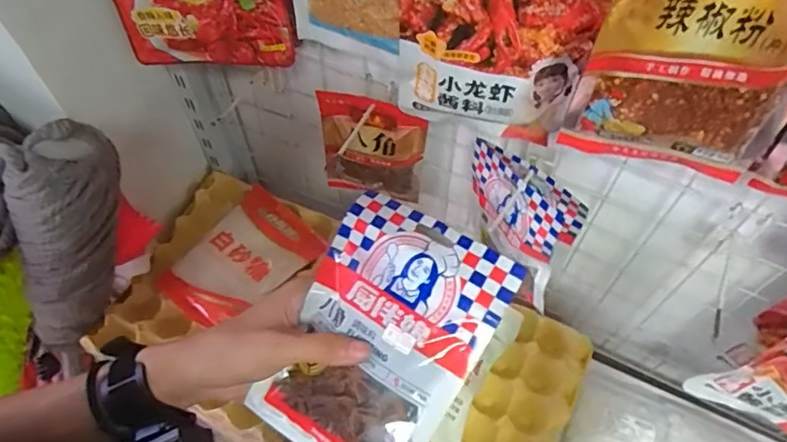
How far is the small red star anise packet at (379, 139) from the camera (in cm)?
65.6
